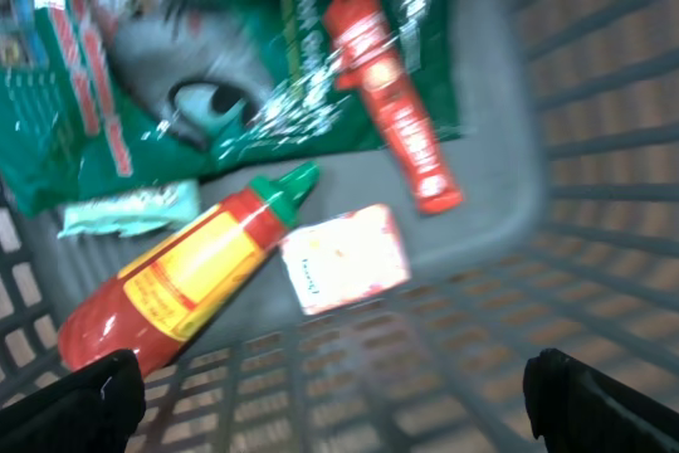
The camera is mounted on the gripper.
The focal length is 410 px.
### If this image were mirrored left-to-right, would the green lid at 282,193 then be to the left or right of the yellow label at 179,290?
left

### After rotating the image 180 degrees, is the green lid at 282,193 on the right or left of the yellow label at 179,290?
left

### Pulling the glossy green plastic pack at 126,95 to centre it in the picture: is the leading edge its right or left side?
right

